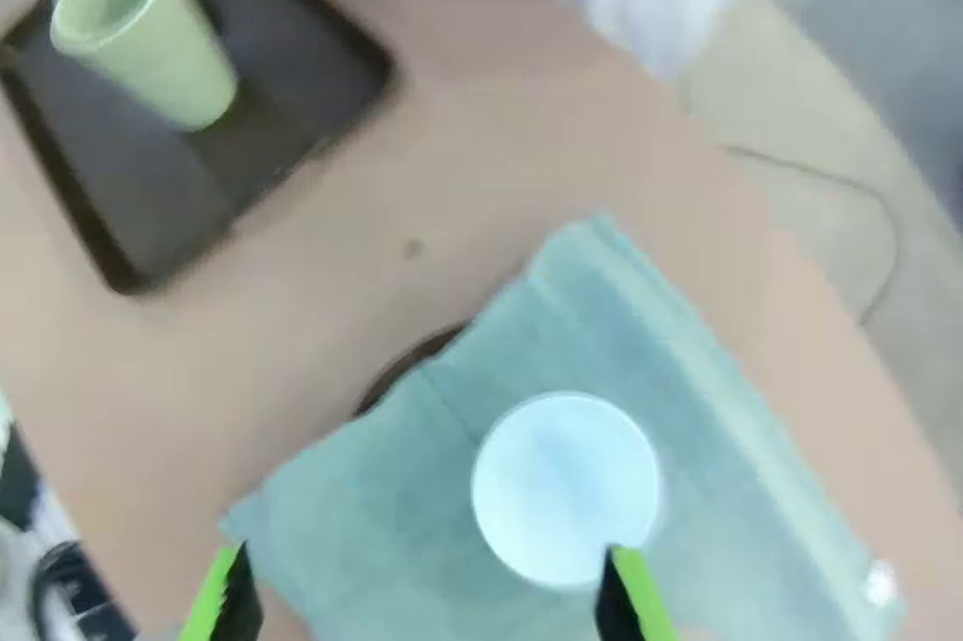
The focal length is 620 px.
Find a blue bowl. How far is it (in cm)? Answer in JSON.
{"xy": [565, 490], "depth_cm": 36.7}
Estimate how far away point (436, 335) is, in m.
0.420
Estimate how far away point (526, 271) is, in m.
0.400
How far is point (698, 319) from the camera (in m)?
0.412
